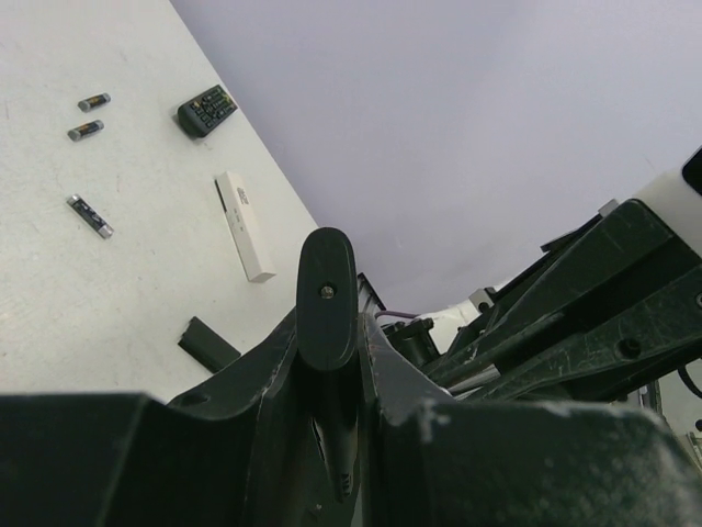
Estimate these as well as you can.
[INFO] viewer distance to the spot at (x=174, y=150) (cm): 52
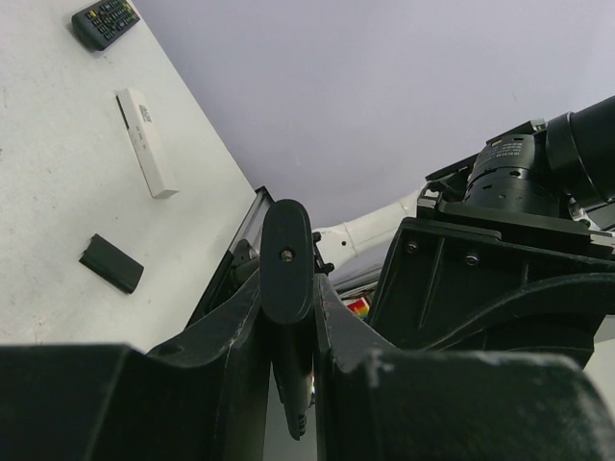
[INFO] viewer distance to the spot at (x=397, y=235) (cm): 20
